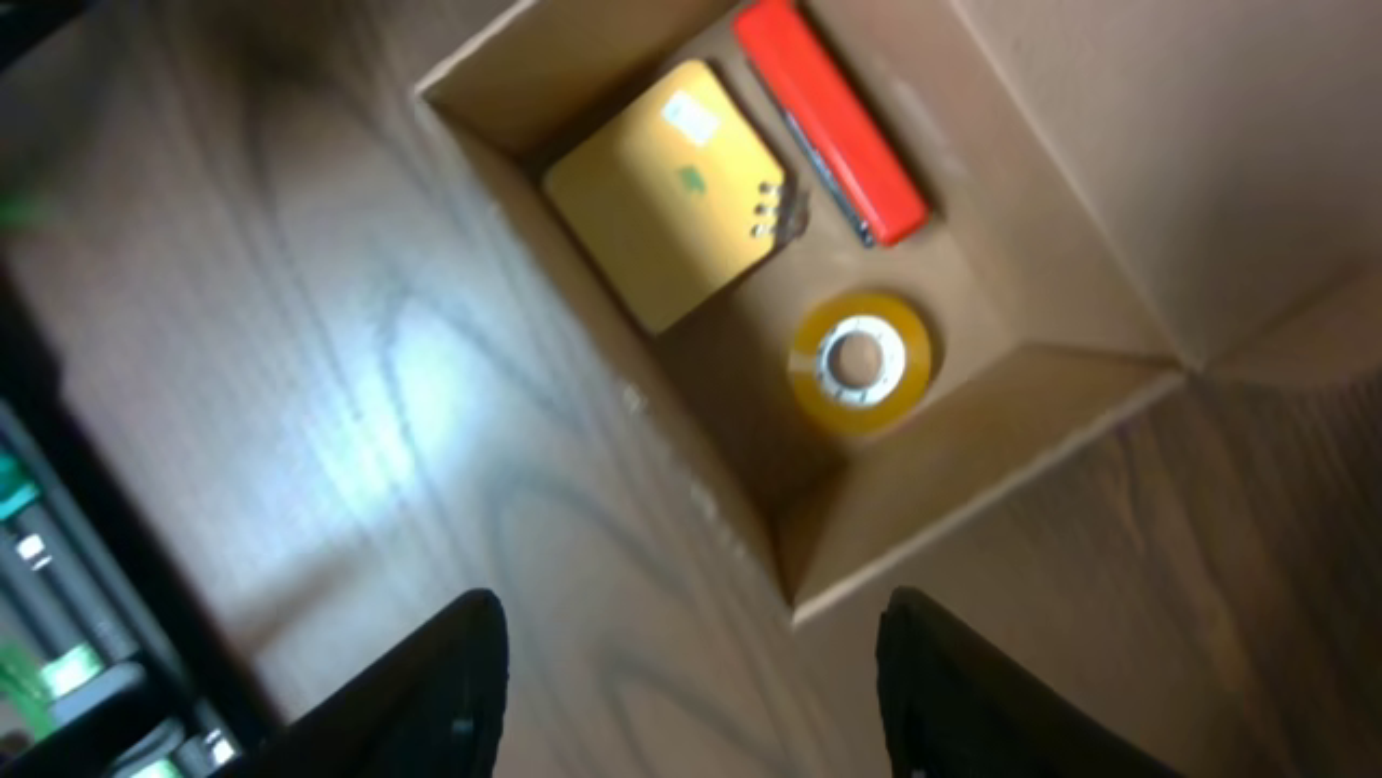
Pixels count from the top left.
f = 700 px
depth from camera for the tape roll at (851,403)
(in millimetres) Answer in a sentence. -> In this image, the depth of the tape roll at (851,403) is roughly 280 mm.
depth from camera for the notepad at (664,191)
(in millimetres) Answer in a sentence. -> In this image, the depth of the notepad at (664,191) is roughly 279 mm.
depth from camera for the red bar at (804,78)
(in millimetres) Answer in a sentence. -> In this image, the depth of the red bar at (804,78) is roughly 250 mm.
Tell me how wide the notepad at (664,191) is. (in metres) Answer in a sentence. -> The notepad at (664,191) measures 0.081 m across.
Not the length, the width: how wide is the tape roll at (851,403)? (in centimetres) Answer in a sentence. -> The real-world width of the tape roll at (851,403) is close to 5.6 cm.
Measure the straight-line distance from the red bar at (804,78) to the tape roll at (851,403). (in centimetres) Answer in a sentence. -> The segment joining the red bar at (804,78) and the tape roll at (851,403) has a length of 12.3 cm.
